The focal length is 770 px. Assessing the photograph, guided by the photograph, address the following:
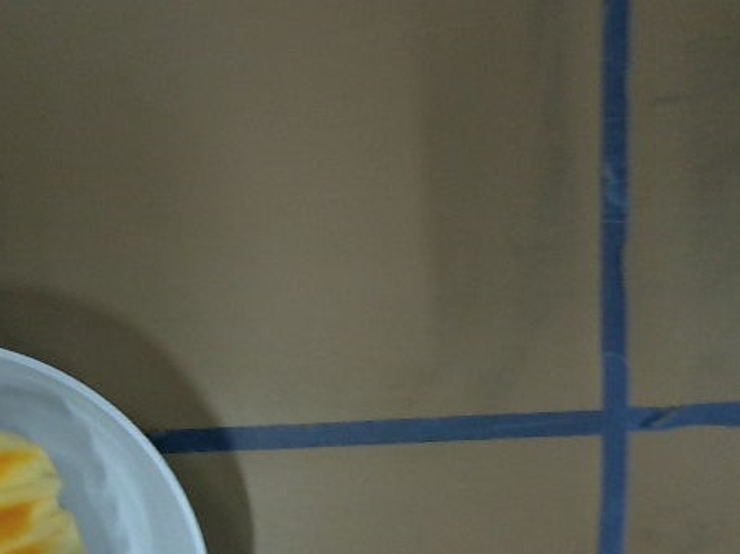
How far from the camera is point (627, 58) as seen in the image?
289mm

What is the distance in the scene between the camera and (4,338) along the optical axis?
0.29 meters

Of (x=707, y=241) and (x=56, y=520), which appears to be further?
(x=707, y=241)

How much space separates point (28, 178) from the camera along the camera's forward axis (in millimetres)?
283

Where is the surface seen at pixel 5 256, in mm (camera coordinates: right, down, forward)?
(-140, -8, 286)

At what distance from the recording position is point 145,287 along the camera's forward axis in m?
0.29

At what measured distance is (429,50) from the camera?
0.29 m

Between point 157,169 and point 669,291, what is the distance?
0.651 feet

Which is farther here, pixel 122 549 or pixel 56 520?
pixel 122 549

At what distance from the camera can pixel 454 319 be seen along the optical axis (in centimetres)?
29.5

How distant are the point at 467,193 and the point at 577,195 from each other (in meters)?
0.04

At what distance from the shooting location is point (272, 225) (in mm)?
289

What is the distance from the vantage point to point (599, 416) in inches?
11.87

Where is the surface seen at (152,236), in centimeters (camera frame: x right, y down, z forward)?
(-8.3, -1.5, 28.7)

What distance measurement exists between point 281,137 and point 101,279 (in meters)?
0.09

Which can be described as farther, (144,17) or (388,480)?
(388,480)

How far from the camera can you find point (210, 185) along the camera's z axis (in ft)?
0.94

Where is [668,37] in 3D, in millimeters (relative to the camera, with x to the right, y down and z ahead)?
(107, -86, 289)

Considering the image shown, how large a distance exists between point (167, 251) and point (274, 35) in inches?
3.50

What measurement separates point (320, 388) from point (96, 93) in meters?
0.14

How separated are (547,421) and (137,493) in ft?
0.53
